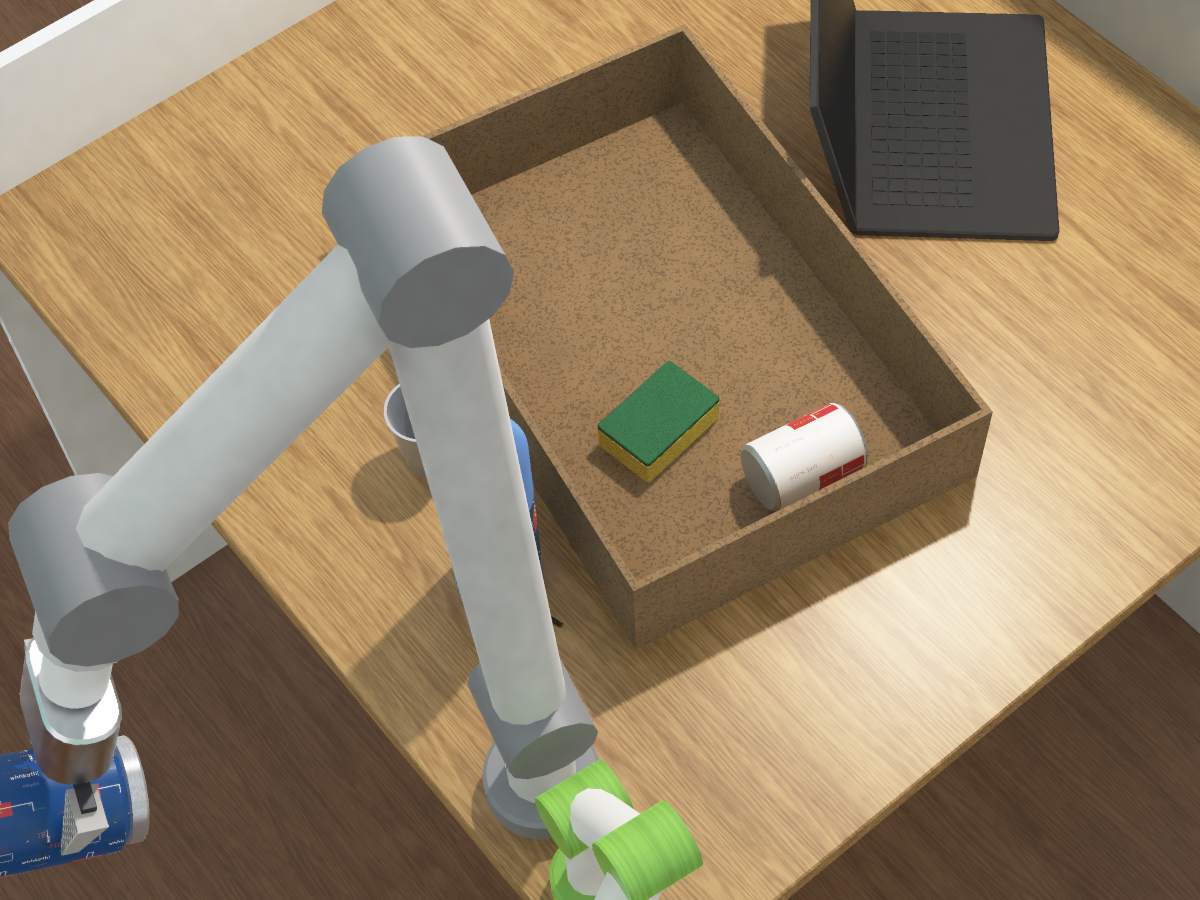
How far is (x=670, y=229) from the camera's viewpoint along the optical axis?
221.2 cm

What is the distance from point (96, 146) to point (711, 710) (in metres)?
1.007

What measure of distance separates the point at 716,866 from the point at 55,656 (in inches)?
30.46

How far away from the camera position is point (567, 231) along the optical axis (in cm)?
221.5

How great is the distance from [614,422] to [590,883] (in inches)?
19.72

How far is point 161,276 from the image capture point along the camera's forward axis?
220.4 cm

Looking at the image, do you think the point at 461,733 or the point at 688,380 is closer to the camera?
the point at 461,733

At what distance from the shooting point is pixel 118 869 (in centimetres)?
280.5

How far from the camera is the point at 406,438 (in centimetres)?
197.3

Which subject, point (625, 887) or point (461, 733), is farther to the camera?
point (461, 733)

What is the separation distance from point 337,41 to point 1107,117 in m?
0.913

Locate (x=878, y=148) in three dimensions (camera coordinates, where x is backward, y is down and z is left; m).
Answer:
(-2.251, -0.342, -0.316)

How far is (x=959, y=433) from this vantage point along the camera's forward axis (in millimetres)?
1928

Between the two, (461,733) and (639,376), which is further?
(639,376)

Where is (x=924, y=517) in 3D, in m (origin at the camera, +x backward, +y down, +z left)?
(-2.006, 0.068, -0.328)

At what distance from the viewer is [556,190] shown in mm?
2247

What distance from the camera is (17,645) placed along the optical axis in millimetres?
3002

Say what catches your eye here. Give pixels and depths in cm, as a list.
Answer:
- laptop (935, 121): 227.0 cm
- jar (45, 805): 143.8 cm
